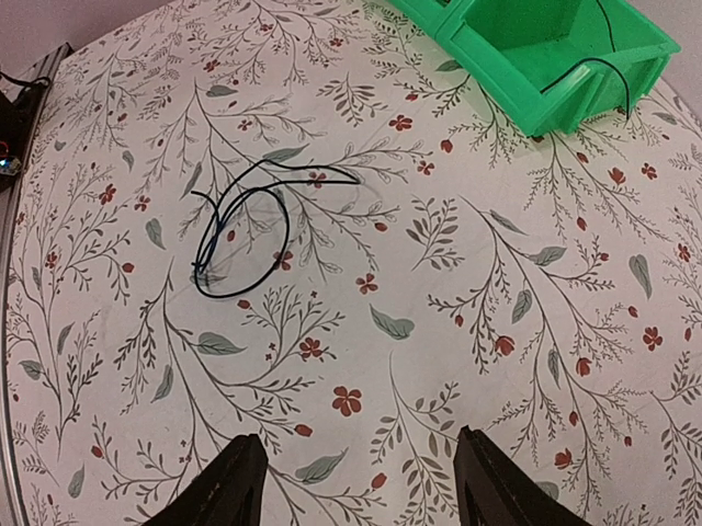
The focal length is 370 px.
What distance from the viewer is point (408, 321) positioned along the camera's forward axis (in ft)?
0.682

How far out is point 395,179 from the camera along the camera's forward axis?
0.247 metres

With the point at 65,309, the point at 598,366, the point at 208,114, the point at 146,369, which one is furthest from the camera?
the point at 208,114

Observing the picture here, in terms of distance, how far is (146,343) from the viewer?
214 mm

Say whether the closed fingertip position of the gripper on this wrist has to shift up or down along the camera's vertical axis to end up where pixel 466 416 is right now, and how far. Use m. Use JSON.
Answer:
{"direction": "down", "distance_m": 0.032}

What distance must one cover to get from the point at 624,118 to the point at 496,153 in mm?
151

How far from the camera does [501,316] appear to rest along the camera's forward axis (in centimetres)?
20.4

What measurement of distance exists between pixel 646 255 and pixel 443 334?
0.164 m

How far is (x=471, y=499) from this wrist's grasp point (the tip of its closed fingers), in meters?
0.034

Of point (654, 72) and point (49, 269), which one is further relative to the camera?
point (49, 269)

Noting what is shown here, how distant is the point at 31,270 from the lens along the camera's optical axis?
247 millimetres

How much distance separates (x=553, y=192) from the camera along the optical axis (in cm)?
23.4

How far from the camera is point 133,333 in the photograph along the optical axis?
21.8 centimetres

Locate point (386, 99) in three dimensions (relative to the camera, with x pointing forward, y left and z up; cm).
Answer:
(27.9, -2.7, 12.9)

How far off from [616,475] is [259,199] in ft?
0.960

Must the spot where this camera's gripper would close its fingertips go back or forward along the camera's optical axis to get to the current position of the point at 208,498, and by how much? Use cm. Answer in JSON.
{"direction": "back", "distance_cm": 3.1}

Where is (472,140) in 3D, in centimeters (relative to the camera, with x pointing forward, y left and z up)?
(25.6, -8.8, 8.8)

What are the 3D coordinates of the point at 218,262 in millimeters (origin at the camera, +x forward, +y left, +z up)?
(233, 87, -1)

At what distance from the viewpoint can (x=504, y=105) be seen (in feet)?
0.770

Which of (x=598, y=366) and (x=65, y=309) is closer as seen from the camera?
(x=598, y=366)

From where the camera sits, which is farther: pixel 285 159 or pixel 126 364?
pixel 285 159

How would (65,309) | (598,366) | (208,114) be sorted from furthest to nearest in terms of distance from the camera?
(208,114), (65,309), (598,366)

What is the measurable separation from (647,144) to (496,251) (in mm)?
198

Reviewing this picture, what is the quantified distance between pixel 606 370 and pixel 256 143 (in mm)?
290

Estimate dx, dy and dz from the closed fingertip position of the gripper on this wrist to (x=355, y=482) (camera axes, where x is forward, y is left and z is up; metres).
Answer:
(0.081, -0.001, -0.066)

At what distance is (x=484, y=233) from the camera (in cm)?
22.6

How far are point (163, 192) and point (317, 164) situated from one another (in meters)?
0.122
